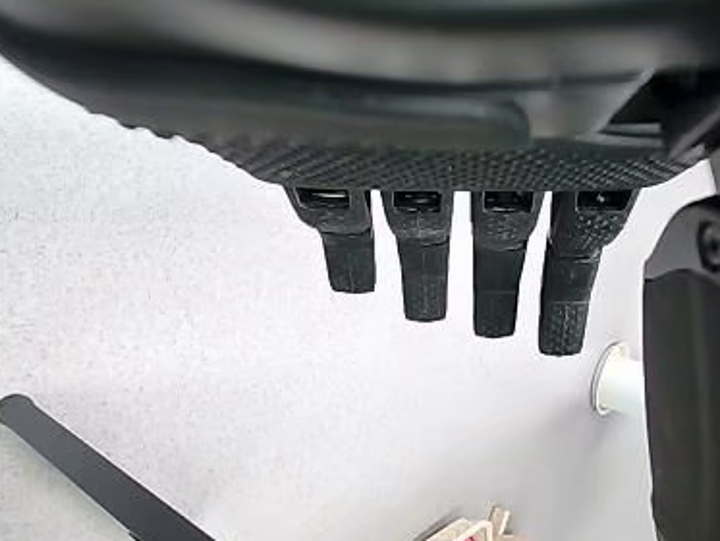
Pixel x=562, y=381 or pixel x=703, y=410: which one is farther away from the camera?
pixel x=562, y=381
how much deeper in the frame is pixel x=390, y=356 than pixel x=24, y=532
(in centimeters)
35.0 cm
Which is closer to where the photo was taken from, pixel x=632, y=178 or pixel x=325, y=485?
pixel x=632, y=178
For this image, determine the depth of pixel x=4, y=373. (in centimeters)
59.7 cm
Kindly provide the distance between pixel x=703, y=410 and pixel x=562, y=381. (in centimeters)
149.3 cm
